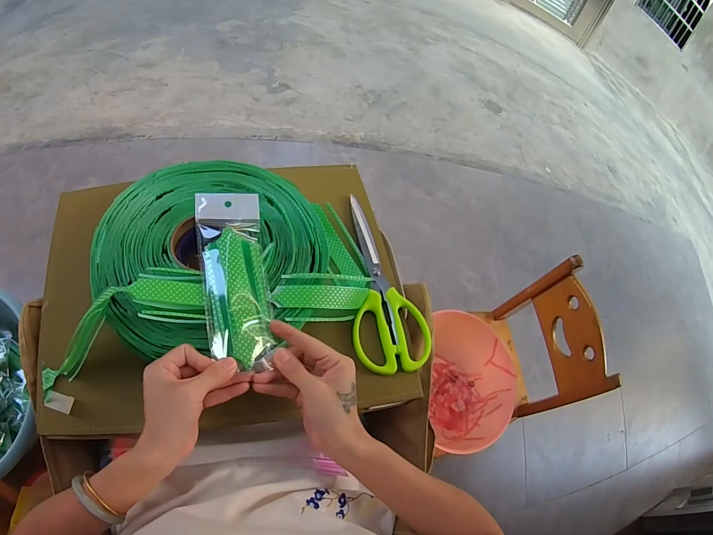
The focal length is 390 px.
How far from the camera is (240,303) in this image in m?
0.359

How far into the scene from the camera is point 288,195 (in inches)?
18.07

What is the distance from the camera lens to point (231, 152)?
45.91 inches

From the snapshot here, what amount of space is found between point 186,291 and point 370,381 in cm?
22.3

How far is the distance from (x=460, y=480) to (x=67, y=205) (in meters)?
1.036

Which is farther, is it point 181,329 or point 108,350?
point 108,350

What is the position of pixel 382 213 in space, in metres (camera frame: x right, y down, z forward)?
(0.082, -0.166, 1.191)

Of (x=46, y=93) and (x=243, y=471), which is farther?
(x=46, y=93)

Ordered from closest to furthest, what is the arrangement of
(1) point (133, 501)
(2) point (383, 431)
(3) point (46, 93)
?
(1) point (133, 501) → (2) point (383, 431) → (3) point (46, 93)

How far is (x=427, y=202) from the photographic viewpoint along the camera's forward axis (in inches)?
50.32

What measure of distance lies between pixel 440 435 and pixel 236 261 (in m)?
0.487

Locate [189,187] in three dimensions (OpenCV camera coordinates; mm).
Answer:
(-196, -102, 433)

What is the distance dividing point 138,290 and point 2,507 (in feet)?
1.712

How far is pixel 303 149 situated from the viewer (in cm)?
124.4

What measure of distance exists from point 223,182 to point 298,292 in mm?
171

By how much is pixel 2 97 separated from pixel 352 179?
1.678m

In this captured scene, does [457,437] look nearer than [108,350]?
No

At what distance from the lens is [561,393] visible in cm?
64.8

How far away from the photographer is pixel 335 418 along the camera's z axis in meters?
0.319

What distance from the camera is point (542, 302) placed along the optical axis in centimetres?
69.4

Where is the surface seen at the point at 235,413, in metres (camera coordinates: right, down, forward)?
(-0.128, 0.160, 0.388)

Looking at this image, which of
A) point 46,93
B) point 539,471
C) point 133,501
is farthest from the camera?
point 46,93

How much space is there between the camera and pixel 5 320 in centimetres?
46.5
